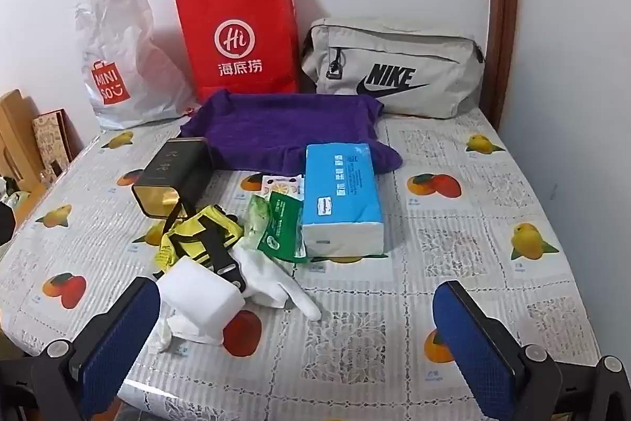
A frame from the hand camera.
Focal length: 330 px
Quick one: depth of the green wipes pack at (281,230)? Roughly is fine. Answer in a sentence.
Measured from the camera, the green wipes pack at (281,230) is 37 cm away.
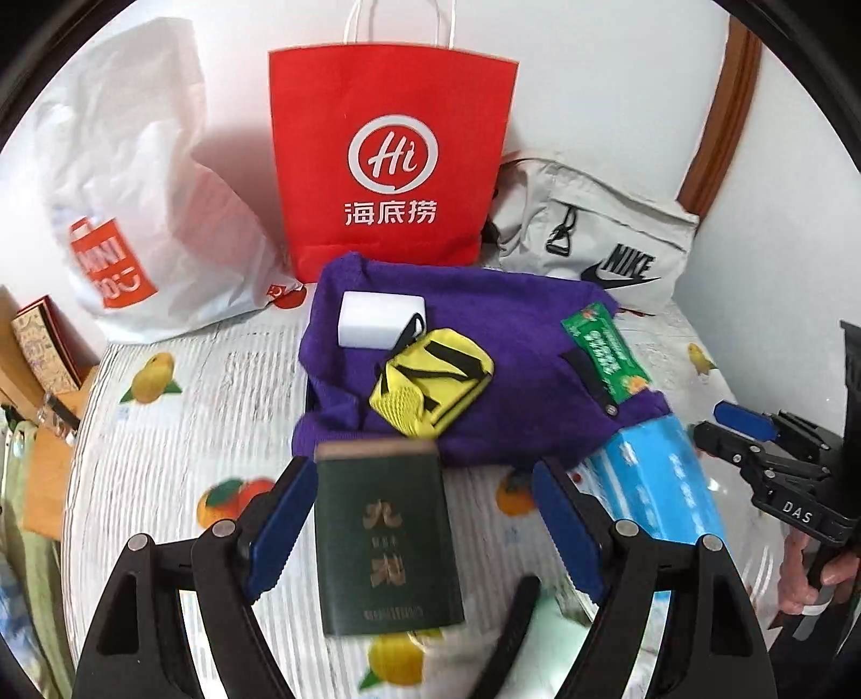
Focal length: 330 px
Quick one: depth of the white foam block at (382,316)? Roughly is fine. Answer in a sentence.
Measured from the camera, the white foam block at (382,316) is 30 cm away.
